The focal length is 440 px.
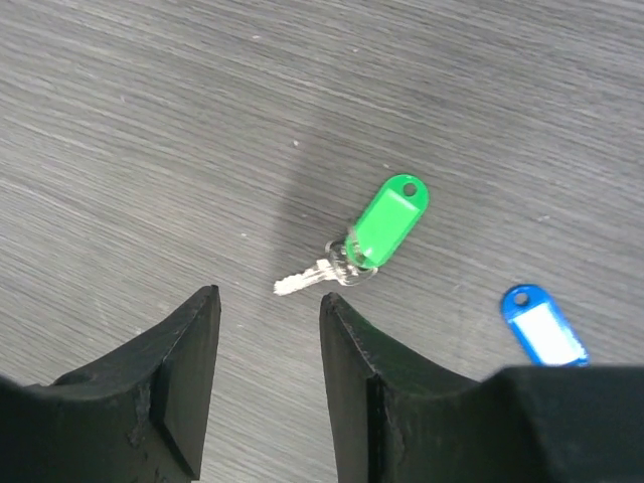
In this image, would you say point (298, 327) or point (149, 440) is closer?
point (149, 440)

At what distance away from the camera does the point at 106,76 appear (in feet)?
0.721

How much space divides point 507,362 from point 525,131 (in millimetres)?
107

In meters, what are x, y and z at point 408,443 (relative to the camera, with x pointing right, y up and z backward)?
(0.011, -0.025, -0.055)

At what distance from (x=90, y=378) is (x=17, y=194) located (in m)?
0.223

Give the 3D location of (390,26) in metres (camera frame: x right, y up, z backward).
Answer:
(0.030, 0.097, -0.200)

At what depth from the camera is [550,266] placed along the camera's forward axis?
207 mm

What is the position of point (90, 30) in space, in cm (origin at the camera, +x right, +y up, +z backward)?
(-12.2, 11.1, -21.7)

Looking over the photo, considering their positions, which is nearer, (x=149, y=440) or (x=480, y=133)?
(x=149, y=440)

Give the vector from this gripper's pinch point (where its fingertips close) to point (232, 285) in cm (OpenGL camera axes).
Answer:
(-2.9, -0.3, -7.9)

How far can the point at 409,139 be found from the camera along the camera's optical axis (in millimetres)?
206

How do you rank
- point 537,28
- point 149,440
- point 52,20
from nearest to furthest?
point 149,440 < point 537,28 < point 52,20

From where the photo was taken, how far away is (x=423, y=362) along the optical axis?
8.7 centimetres

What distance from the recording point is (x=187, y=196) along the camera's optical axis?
0.223 metres

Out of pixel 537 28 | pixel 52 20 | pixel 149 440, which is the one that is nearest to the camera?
pixel 149 440

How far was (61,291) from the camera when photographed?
24.1cm

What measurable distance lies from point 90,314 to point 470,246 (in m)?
0.210

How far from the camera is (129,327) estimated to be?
0.239 metres

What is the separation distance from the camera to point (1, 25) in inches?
8.78

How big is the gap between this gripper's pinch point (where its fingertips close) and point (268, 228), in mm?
78

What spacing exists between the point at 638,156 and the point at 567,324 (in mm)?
77

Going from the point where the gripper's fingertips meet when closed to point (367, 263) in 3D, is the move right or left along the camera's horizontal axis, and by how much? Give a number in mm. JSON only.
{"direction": "right", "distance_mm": 40}

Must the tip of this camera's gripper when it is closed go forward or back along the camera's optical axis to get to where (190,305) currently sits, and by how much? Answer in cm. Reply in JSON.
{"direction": "back", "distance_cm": 2.6}

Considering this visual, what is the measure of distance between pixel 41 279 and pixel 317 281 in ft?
0.542

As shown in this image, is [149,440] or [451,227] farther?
[451,227]

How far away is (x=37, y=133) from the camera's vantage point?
0.229 m

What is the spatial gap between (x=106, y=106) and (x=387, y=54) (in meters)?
0.147
